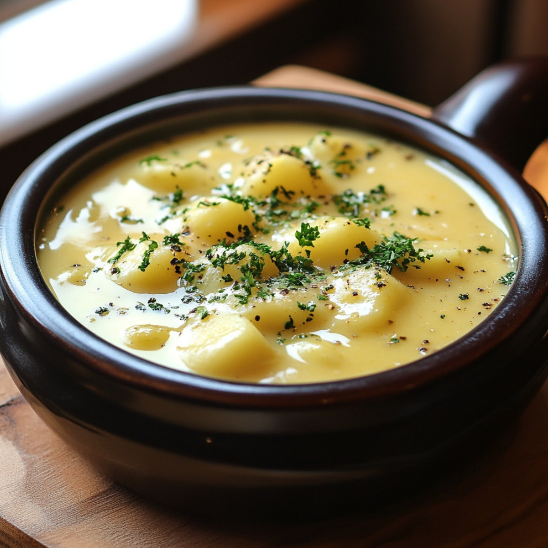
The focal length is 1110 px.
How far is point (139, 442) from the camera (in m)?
0.26
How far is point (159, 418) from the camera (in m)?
0.26
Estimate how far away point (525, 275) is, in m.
0.29
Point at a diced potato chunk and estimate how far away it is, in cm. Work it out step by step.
Pixel: (224, 347)
Opposite edges: (178, 342), (273, 352)
Span in pixels = √((273 - 178)² + (352 - 342)²) = 96 px
Real span ≈ 2.4 cm
Distance = focal length · real span / span in pixels = 1110 · 2.4 / 96 = 27.8 cm
